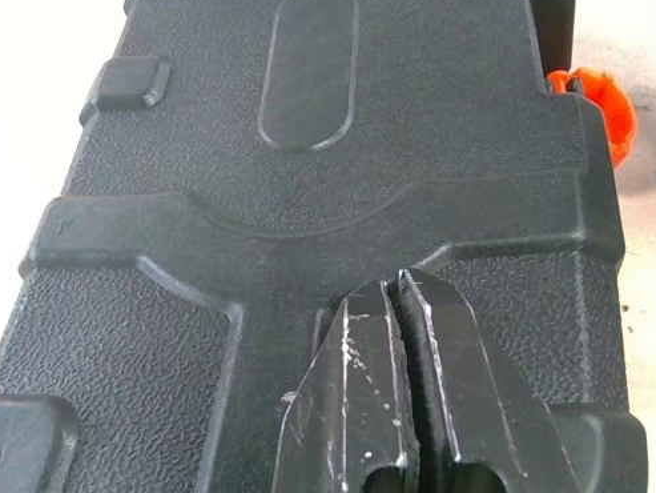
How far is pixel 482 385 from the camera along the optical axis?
0.061m

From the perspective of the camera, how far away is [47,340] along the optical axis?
0.108 metres

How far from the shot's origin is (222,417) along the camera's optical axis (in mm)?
92

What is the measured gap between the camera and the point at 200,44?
147 millimetres

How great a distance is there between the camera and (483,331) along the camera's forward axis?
7.4cm

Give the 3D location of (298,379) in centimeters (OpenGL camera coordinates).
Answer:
(-0.5, -2.3, -9.3)

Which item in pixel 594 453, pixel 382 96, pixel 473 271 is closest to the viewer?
pixel 594 453

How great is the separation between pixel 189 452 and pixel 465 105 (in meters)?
0.092

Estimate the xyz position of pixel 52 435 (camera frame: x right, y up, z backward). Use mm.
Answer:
(-49, -33, -93)

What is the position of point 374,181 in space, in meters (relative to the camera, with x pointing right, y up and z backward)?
(0.010, 0.014, -0.114)

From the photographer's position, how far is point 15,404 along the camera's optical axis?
0.098 metres

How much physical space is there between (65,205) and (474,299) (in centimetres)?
9.4

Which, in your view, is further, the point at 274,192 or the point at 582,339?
the point at 274,192

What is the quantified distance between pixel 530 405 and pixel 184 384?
62 mm

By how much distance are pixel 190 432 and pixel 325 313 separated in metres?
0.032

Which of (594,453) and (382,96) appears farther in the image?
(382,96)

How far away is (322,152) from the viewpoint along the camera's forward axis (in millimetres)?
121

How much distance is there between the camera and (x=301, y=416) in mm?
63

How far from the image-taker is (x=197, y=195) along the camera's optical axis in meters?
0.120

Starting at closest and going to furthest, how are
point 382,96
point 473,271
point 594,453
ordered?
point 594,453 < point 473,271 < point 382,96

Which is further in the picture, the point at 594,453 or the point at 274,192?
the point at 274,192

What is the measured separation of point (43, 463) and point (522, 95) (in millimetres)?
121
